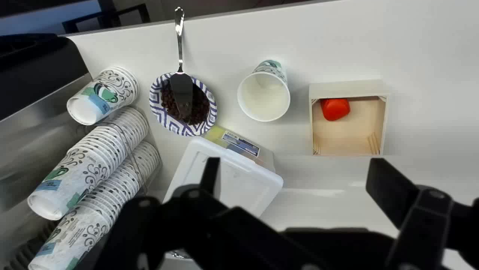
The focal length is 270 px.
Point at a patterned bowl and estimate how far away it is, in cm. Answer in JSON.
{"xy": [183, 129], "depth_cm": 63.6}
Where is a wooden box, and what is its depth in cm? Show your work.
Position in the image: (350, 136)
Edges: (348, 81), (350, 155)
Apparent size = sqrt((350 - 348)^2 + (155 - 81)^2) = 74 px
Physical size: about 15.0 cm
Depth = focal length * physical size / apparent size = 270 * 15.0 / 74 = 54.7 cm
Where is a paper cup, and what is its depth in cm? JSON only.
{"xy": [263, 92], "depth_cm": 53.5}
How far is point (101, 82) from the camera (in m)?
0.548
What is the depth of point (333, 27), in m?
0.477
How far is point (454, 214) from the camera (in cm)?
10.9
